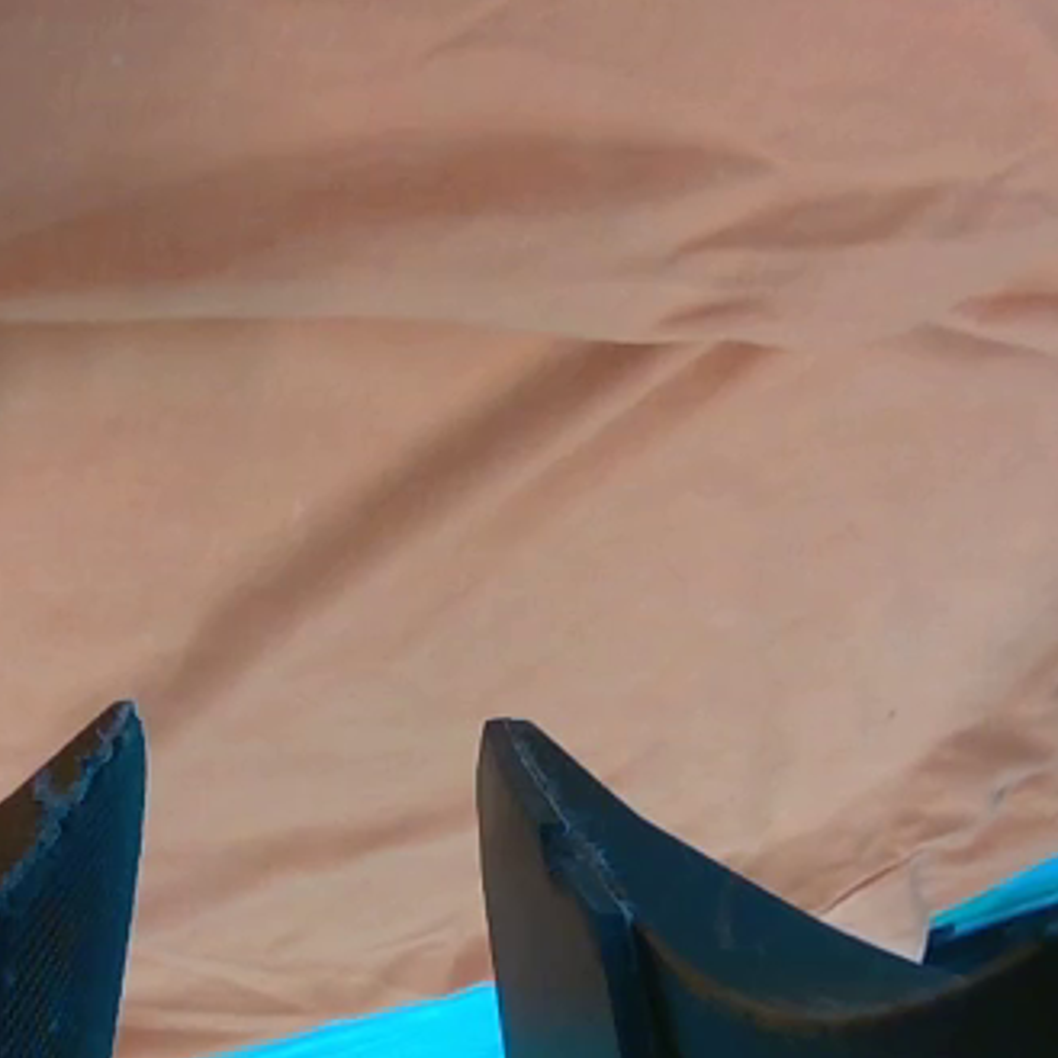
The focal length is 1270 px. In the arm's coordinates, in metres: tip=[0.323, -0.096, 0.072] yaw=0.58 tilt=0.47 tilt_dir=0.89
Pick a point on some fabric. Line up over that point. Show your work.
Fabric: at (712, 287)
Where the gripper would land: (147, 445)
Offset right in the picture ≈ 0.103 m
Offset up in the picture ≈ 0.003 m
Picture right, in the arm's axes = (cos(yaw), sin(yaw)) = (cos(0.58), sin(0.58)) = (0.836, 0.548)
Picture up, in the arm's axes = (-sin(yaw), cos(yaw)) = (-0.548, 0.836)
Move = offset right * picture right + offset up * picture up = 0.103 * (0.836, 0.548) + 0.003 * (-0.548, 0.836) = (0.084, 0.059) m
Target = tip + move = (0.323, -0.096) + (0.084, 0.059) = (0.407, -0.037) m
Length of the move = sqrt(0.084^2 + 0.059^2) = 0.103 m
Lined up already (within 0.02 m)? 0.103 >= 0.02, so no
